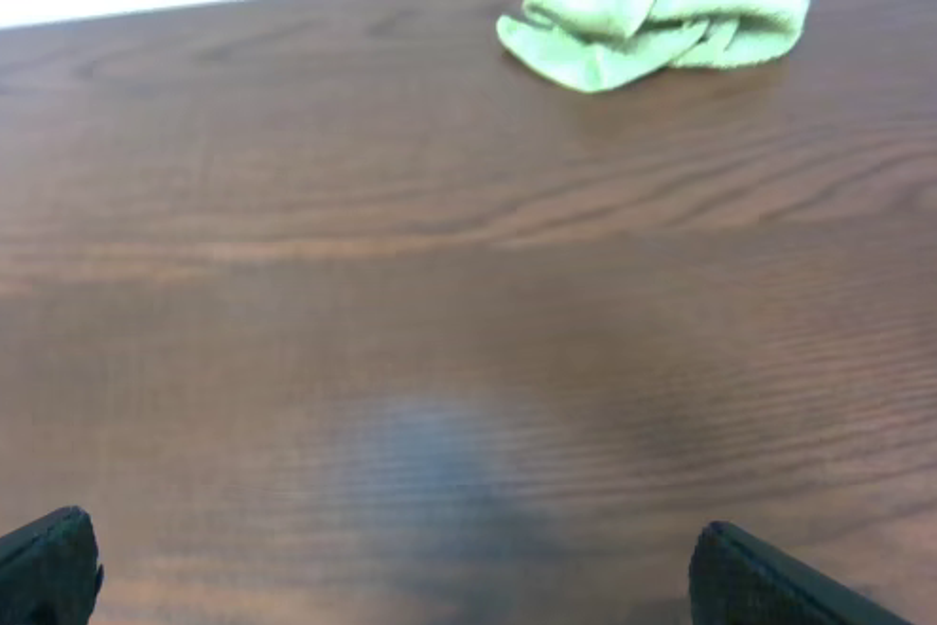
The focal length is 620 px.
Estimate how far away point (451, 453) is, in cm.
25.2
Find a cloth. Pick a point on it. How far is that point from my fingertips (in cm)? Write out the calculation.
Where the fingertips would meet: at (388, 563), depth ≈ 9.5 cm
Cloth: at (595, 44), depth ≈ 40.8 cm
Ahead = object depth - fingertip depth = 40.8 - 9.5 = 31.3 cm
Right of the fingertips ≈ 13.8 cm
Down from the fingertips ≈ -23.1 cm
Straight-line distance = √(ahead² + right² + down²) = √(31.3² + 13.8² + (-23.1)²) = 41.3 cm
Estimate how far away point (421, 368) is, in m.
0.279
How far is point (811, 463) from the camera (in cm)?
23.5
